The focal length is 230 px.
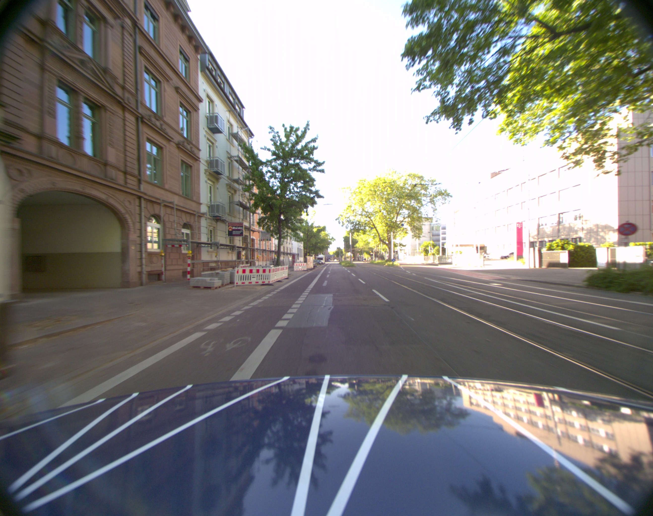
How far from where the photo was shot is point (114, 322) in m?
5.93

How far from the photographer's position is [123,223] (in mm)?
10359

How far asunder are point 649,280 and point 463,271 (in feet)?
40.2

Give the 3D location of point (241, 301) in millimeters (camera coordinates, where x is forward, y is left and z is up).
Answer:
(9354, 3520, -1687)

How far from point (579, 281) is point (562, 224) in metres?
49.0

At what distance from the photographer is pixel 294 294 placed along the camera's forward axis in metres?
11.0

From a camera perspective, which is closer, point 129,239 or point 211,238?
point 129,239

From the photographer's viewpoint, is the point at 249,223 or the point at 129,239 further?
the point at 249,223

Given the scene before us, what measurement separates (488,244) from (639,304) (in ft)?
247

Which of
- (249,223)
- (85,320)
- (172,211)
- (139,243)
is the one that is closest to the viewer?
(85,320)

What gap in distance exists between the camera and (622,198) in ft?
122

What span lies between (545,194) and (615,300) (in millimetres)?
59491

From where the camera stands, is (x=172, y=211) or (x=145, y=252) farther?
(x=172, y=211)

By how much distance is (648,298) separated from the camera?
7.76 m

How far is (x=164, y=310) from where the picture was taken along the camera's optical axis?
291 inches

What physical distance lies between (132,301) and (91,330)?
355cm

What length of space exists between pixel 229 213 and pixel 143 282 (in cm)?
1030

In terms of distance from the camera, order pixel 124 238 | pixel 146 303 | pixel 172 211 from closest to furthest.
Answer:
pixel 146 303 < pixel 124 238 < pixel 172 211

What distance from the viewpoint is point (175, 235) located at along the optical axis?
44.7ft

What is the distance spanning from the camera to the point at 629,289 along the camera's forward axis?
30.5ft

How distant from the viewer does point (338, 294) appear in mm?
9650

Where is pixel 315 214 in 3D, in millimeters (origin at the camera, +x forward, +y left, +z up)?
(39512, 2157, 7872)

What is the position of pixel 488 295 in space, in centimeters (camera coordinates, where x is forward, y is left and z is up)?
(842, -590, -128)
